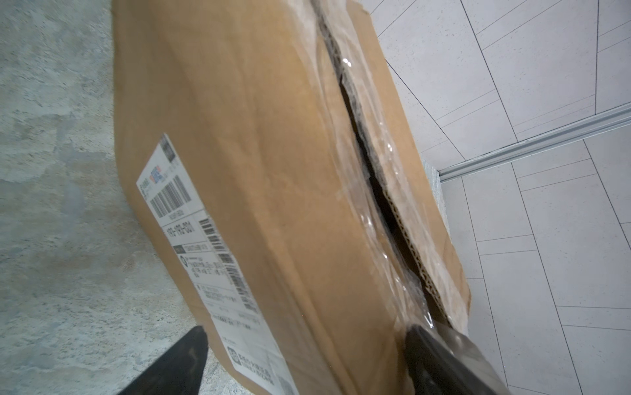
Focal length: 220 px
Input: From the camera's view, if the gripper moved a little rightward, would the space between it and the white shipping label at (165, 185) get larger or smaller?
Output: larger
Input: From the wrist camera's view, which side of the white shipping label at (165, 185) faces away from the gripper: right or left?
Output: left
